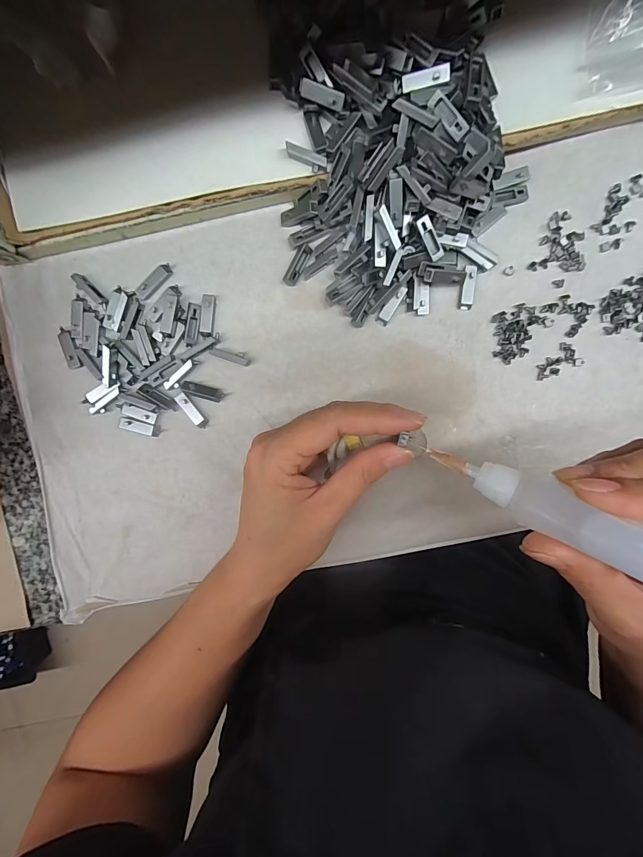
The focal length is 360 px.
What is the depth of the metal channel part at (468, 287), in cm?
21.8
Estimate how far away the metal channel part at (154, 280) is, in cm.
22.1
